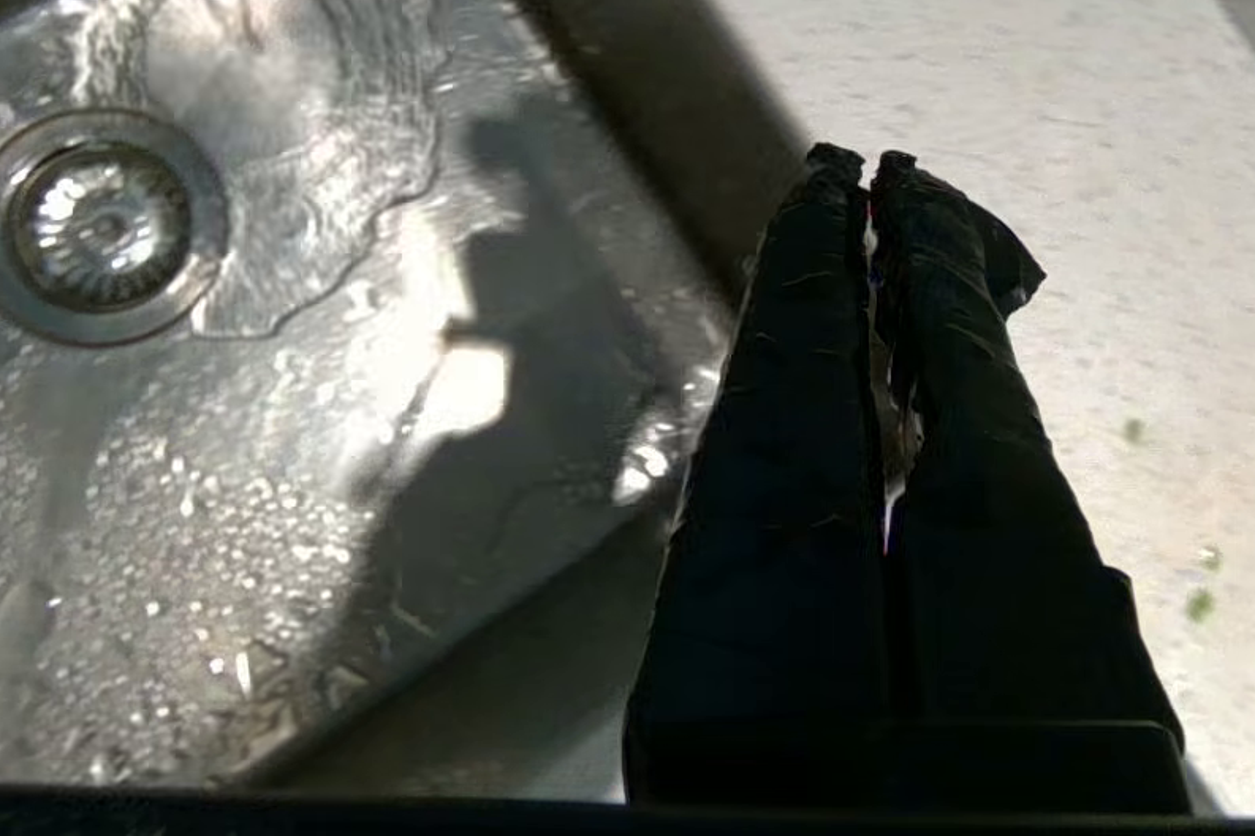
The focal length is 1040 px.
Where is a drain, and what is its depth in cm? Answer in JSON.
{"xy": [98, 212], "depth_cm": 48.5}
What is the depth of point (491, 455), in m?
0.514
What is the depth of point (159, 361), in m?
0.487
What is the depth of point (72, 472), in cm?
47.6
